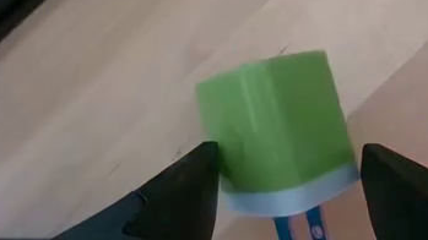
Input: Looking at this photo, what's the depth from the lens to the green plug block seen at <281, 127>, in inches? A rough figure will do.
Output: 4
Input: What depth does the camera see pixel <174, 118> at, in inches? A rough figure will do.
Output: 5
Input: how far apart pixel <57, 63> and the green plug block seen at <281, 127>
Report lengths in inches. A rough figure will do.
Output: 3
